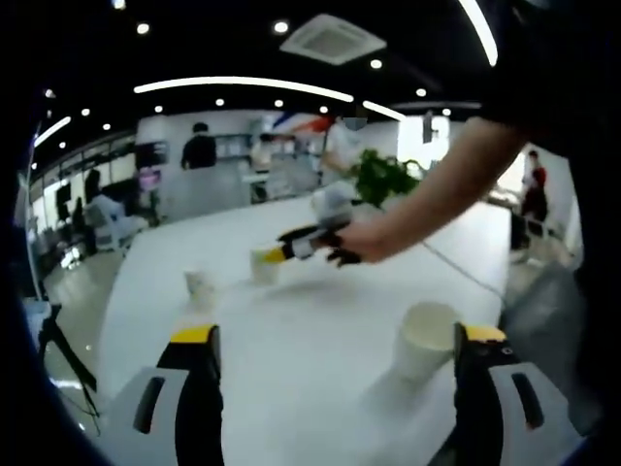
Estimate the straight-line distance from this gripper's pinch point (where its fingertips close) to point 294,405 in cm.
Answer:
16.0

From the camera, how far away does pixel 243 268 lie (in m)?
0.475

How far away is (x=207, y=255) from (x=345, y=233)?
441 millimetres

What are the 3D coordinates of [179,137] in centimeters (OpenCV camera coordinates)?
(-339.6, -224.5, 320.1)

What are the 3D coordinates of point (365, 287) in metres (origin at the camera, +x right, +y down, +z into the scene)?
(0.067, 0.101, 0.417)

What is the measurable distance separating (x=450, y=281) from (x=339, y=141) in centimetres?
139.7

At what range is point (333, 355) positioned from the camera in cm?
25.7

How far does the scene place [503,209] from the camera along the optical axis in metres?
1.364

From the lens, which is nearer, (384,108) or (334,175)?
(334,175)

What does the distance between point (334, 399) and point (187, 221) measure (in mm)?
1038

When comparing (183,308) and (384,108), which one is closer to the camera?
(183,308)

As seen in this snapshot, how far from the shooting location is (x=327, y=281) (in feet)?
1.436

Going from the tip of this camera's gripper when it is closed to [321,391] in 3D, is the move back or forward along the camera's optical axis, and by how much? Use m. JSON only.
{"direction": "forward", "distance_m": 0.078}

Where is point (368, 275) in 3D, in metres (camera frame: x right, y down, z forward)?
(0.081, 0.082, 0.463)

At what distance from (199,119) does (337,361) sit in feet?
17.167

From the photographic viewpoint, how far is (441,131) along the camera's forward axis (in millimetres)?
4248

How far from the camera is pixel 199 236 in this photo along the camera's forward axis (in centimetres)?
66.9

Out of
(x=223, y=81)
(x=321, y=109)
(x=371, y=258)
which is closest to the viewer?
(x=371, y=258)

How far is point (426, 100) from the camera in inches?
147.91

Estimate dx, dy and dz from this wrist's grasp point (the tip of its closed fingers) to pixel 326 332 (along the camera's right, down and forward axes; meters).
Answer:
(-0.007, 0.096, 0.177)

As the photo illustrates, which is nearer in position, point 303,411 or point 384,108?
point 303,411

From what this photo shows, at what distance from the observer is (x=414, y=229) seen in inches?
11.43

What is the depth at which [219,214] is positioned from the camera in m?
0.985

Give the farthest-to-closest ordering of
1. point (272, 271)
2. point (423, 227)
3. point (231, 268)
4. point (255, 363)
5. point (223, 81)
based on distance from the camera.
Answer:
point (223, 81) > point (231, 268) > point (272, 271) > point (423, 227) > point (255, 363)

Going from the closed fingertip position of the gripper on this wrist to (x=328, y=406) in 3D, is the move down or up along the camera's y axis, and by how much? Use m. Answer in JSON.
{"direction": "down", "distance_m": 0.144}

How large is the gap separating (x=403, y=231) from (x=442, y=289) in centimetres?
20.7

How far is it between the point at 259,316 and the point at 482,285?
493mm
